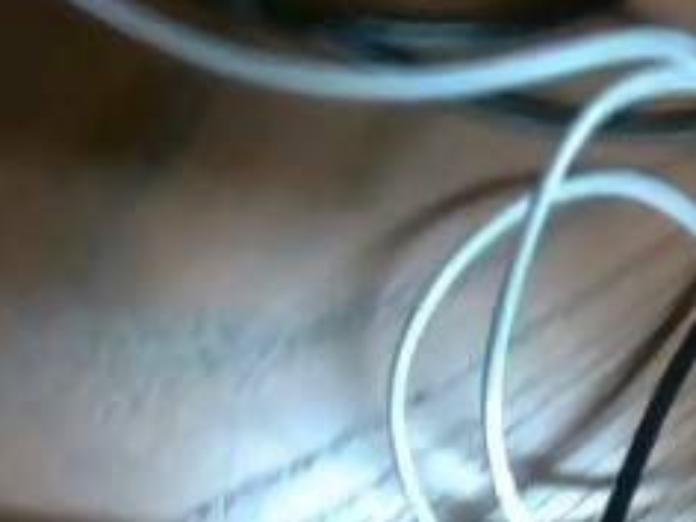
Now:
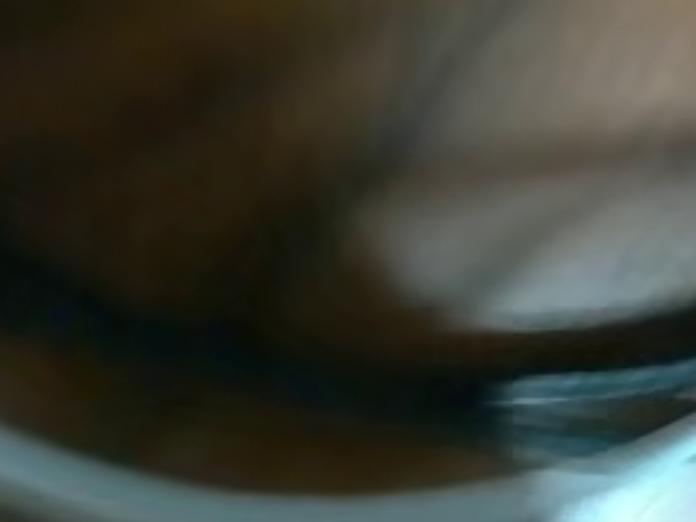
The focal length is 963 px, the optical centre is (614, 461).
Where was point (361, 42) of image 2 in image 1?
out of view
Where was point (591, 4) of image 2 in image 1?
out of view
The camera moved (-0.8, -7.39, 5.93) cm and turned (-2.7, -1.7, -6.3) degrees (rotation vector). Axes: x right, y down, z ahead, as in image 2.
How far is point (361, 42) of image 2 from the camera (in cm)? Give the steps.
Match in image 1: out of view, so can't triangulate
Estimated depth ≈ 8.5 cm
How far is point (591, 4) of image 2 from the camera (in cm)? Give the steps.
Match in image 1: out of view, so can't triangulate
Estimated depth ≈ 9.1 cm
